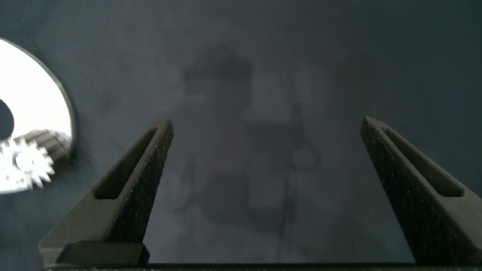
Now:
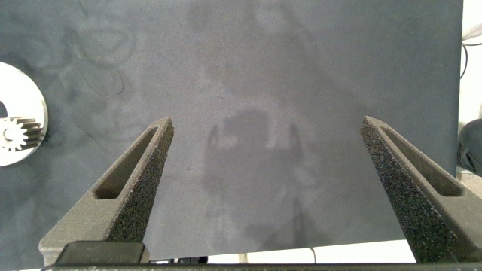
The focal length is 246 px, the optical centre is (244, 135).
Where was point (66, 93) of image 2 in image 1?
[103, 99]
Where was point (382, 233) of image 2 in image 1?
out of view
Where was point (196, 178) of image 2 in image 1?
[268, 215]
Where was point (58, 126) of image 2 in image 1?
[89, 143]
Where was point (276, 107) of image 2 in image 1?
hidden
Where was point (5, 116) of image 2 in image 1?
[10, 127]
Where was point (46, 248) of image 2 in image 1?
on the gripper
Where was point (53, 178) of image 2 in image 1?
hidden
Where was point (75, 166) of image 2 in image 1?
hidden
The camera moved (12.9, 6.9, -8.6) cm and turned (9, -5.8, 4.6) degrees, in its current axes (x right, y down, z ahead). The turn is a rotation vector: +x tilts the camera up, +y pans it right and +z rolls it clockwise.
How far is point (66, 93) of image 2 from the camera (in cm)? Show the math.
Same point in image 1: (103, 99)
Lens distortion: small
Without the rotation = (103, 99) rotated by (-9, 5.8, -4.6) degrees = (134, 148)
Parallax in x = 134 - 66 = 68 px
Pixels from centre = 134 - 244 = -110 px
Depth = (focal length * move right - pixels from centre * move ahead) / parallax = (246 * 12.9 - (-110) * (-8.6)) / 68 = (3173.4 - 946) / 68 = 2227.4 / 68 = 32.8 cm
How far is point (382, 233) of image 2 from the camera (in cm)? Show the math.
Same point in image 1: out of view, so can't triangulate
Estimated depth: about 35.8 cm
